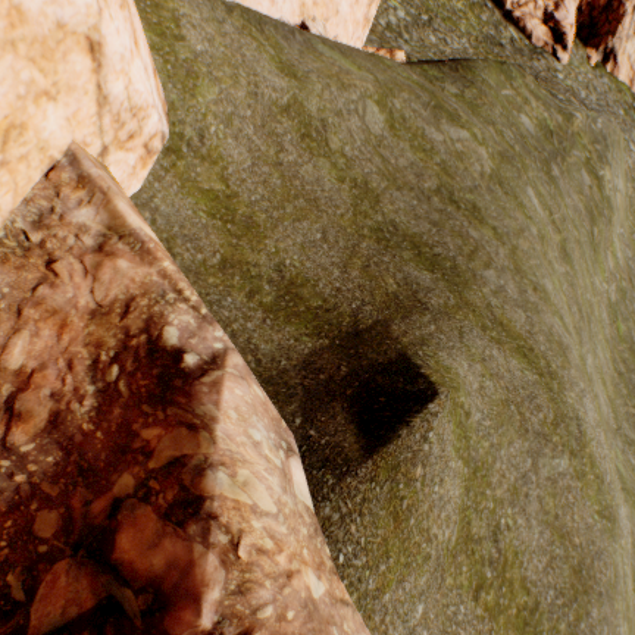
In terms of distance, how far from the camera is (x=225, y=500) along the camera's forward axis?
175 inches

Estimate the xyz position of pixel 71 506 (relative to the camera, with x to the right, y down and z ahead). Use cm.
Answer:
(-247, 194, 481)

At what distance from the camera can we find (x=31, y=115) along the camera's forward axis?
19.2ft

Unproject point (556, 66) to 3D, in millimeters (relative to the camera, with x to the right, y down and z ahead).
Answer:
(24810, -25483, 49712)

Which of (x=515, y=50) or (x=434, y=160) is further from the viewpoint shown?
(x=515, y=50)

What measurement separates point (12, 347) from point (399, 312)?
603cm

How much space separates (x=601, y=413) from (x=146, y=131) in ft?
49.2

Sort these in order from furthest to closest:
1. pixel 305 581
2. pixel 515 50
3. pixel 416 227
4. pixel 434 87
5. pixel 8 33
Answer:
1. pixel 515 50
2. pixel 434 87
3. pixel 416 227
4. pixel 8 33
5. pixel 305 581

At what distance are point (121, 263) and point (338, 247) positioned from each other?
15.7 feet

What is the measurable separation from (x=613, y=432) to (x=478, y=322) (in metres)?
9.99

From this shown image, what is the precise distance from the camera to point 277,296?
855cm

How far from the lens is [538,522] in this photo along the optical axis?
25.2ft

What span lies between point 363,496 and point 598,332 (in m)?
16.5

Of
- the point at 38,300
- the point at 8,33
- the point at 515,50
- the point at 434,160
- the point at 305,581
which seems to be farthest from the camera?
the point at 515,50

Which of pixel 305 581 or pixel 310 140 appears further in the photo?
pixel 310 140

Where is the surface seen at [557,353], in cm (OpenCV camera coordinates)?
(553, 85, 1031)

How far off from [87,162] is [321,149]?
6.17m

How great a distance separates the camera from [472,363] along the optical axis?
27.6 feet

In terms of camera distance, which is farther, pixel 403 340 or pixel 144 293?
pixel 403 340

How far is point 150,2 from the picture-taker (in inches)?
398

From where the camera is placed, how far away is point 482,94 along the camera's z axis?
20.5 m

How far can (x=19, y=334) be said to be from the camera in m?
5.55

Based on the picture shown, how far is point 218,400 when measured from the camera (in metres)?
5.39
